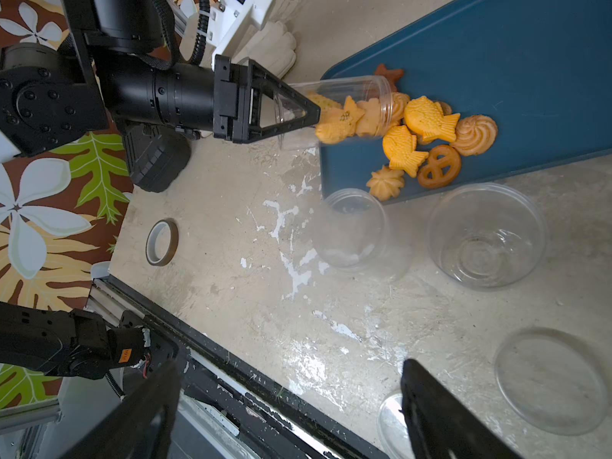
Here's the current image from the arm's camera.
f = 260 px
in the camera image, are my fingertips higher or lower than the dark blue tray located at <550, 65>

lower

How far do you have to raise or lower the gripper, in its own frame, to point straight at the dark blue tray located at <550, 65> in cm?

10.9 up

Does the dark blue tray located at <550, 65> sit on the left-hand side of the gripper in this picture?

nope

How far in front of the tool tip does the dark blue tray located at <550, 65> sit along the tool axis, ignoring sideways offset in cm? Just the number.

23.3

